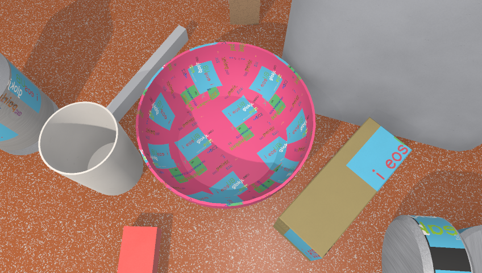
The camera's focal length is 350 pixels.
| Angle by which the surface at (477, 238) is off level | 0° |
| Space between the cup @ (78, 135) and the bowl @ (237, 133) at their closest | 0.009 m |
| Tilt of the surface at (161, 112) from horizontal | 63° |
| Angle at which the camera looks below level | 68° |
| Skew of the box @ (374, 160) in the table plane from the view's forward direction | 44° |
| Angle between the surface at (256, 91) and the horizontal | 51° |
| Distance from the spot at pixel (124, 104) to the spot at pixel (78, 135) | 0.061 m |
